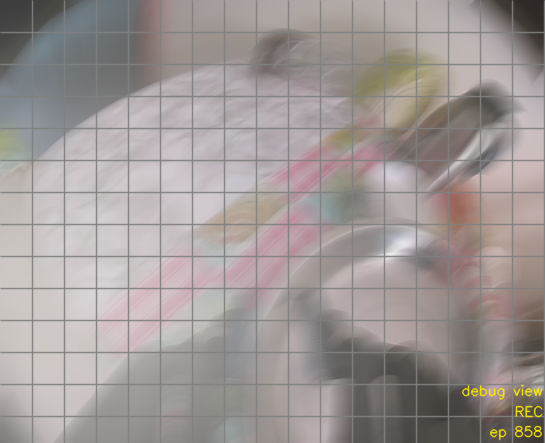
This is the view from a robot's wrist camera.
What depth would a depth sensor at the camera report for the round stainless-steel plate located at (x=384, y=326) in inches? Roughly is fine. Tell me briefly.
Close to 6 inches.
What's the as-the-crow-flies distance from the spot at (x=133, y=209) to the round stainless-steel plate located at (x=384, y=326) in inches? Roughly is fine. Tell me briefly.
roughly 11 inches
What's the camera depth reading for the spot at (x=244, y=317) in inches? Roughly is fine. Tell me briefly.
The depth is 4 inches.
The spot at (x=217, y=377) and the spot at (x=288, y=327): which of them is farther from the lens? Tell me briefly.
The spot at (x=288, y=327) is further away.
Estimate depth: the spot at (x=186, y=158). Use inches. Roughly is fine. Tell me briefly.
That's 9 inches.
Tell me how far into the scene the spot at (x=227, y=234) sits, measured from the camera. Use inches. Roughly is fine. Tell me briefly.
It's 8 inches away.
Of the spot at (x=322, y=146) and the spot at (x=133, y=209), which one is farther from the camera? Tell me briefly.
The spot at (x=322, y=146) is deeper.
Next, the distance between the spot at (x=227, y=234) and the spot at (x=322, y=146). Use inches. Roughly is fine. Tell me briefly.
That's roughly 8 inches.
